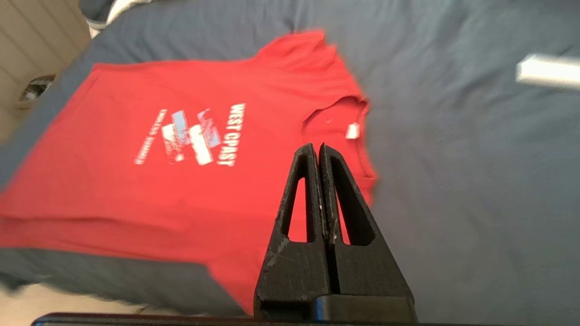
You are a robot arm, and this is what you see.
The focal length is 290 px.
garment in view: Yes.
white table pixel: Not found.
